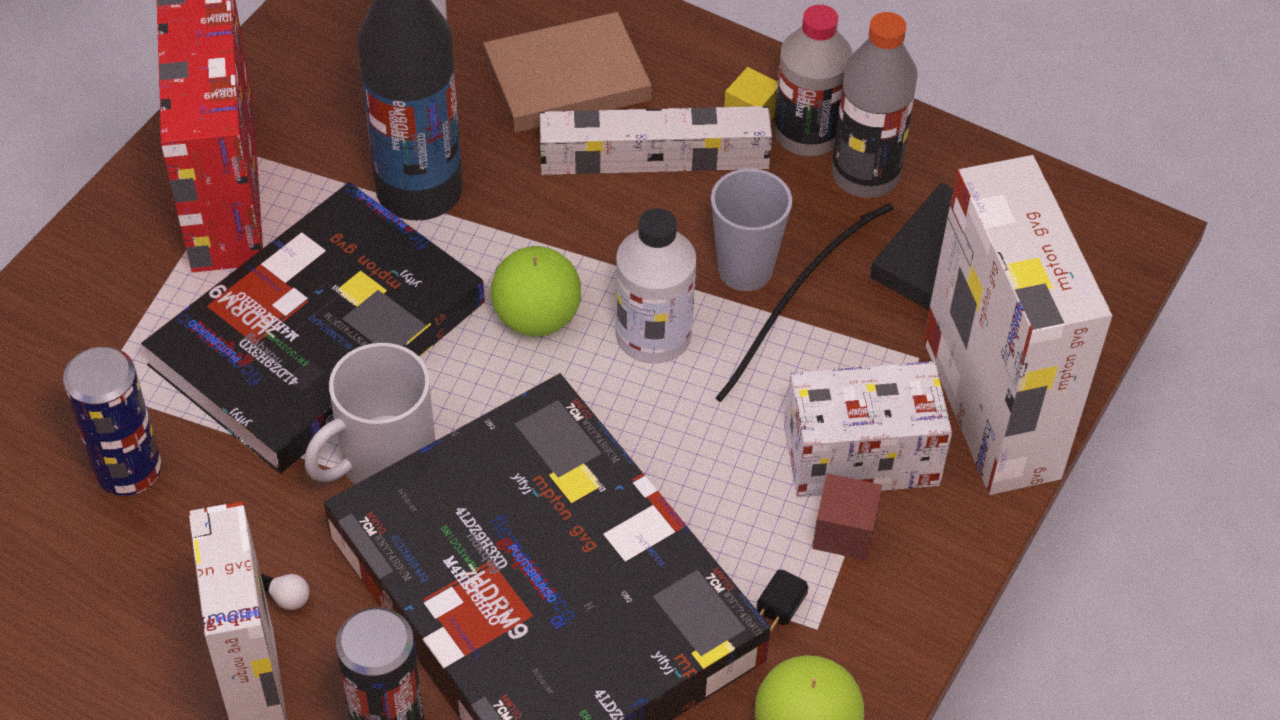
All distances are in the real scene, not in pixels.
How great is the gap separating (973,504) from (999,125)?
1180mm

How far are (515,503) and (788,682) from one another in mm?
256

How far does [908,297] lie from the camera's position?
6.116 feet

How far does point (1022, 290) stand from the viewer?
1598 millimetres

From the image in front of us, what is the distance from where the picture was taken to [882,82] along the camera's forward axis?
5.989 ft

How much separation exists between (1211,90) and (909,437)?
1.362 meters

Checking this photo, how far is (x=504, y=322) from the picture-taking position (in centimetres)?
181.4

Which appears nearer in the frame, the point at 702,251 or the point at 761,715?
the point at 761,715

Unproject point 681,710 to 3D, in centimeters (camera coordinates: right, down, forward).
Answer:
(3.1, 25.8, 162.5)

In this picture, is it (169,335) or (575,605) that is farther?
(169,335)

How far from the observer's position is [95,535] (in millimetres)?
1715

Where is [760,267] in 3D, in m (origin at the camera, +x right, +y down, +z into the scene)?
(0.101, -0.077, 1.841)

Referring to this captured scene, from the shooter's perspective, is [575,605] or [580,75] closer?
[575,605]

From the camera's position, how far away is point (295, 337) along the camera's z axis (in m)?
1.793

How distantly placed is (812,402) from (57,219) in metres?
0.683

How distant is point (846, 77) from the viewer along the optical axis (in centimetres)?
184.5

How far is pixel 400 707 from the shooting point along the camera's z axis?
5.081ft

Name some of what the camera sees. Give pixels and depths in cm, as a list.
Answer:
- mug (374, 396): 175.7 cm
- can (113, 420): 165.1 cm
